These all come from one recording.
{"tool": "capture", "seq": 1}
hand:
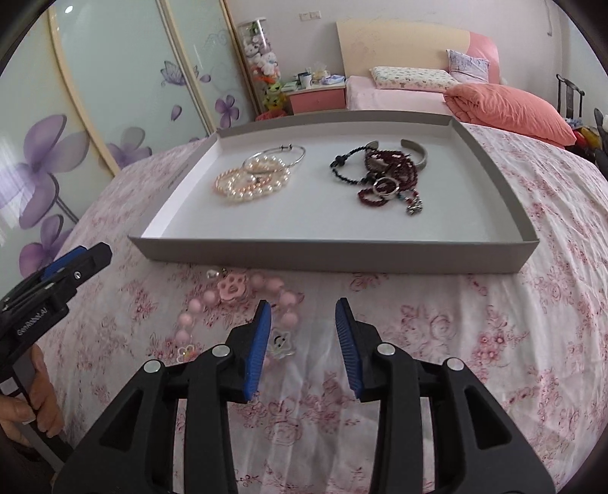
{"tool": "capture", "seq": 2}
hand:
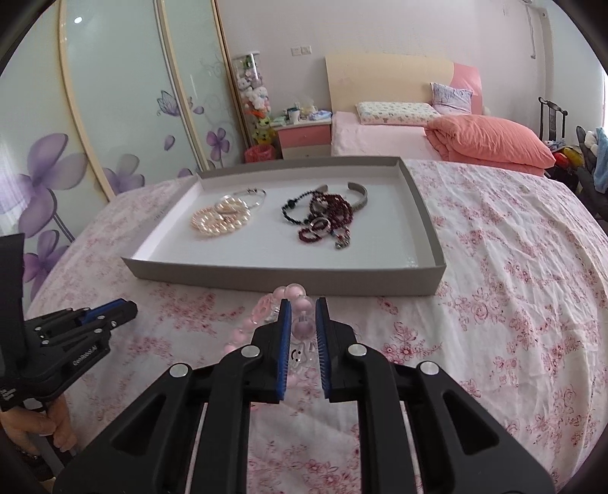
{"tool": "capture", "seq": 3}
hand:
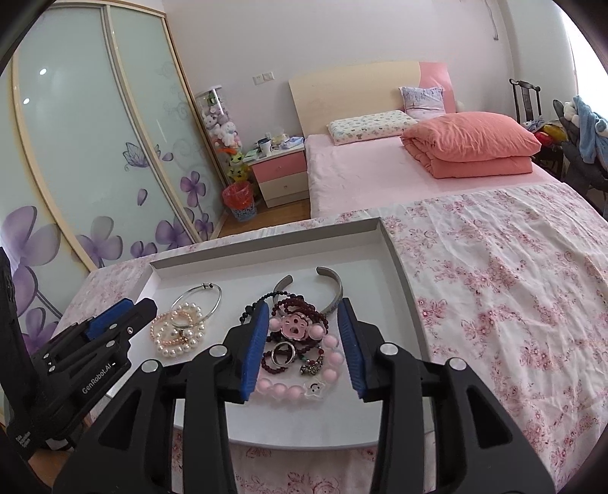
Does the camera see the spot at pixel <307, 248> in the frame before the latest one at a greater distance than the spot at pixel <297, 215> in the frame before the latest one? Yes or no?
No.
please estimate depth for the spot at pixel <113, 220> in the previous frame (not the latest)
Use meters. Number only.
0.382
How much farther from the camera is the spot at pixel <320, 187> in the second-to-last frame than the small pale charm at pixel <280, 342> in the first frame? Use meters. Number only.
0.170
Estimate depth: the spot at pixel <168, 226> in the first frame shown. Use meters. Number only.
0.222
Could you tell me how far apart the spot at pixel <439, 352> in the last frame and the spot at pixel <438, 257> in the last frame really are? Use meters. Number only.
0.107
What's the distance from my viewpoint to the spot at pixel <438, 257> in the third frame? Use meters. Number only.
0.216
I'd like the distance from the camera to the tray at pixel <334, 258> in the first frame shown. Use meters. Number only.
0.136
